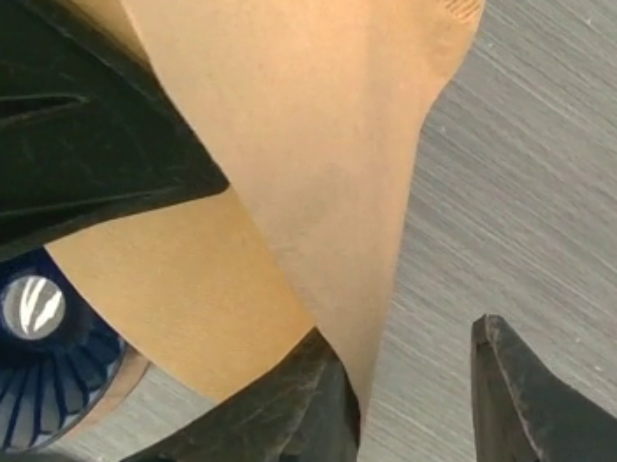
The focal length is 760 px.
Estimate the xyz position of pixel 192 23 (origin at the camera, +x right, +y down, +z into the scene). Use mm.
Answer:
(-16, -30, 113)

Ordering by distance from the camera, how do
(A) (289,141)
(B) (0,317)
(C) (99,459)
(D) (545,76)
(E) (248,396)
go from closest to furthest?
(E) (248,396)
(A) (289,141)
(B) (0,317)
(C) (99,459)
(D) (545,76)

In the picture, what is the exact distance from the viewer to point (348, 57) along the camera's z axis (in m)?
0.13

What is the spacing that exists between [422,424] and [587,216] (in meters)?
0.16

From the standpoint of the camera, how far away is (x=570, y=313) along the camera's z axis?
0.45m

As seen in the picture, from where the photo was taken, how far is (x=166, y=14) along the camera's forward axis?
11.1 centimetres

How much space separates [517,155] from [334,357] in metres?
0.37

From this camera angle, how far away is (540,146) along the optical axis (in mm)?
461

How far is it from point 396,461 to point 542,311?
0.12 meters

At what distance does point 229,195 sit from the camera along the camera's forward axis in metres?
0.16

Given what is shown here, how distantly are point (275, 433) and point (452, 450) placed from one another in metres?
0.38

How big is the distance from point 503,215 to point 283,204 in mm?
350

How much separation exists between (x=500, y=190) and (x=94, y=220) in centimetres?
34.9

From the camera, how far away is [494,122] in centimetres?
46.0

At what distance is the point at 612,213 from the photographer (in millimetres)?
460

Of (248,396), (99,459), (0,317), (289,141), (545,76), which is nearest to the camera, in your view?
(248,396)

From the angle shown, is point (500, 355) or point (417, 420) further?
point (417, 420)

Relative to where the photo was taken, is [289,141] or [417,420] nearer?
[289,141]

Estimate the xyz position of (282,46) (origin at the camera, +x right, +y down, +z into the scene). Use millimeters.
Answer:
(-4, -29, 122)

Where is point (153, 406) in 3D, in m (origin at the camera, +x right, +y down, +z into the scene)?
(-0.082, 0.096, 0.431)

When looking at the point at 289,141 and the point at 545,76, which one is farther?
the point at 545,76

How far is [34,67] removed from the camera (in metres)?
0.13

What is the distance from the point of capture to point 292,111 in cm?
12.5
